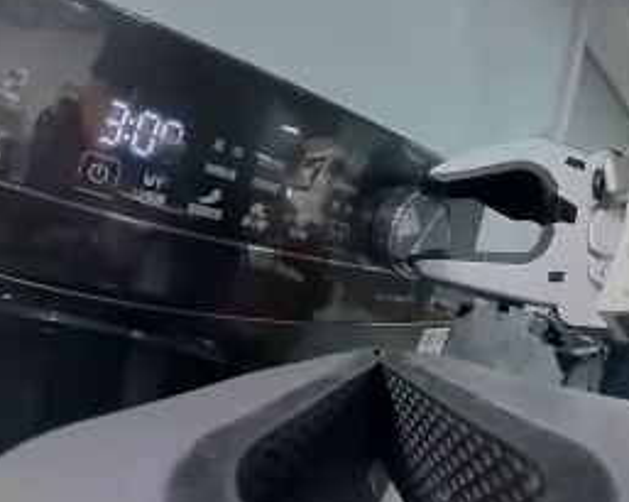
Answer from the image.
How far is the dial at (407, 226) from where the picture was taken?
0.236 meters
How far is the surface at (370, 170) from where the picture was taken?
0.229 meters
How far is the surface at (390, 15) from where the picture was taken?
1.007 meters
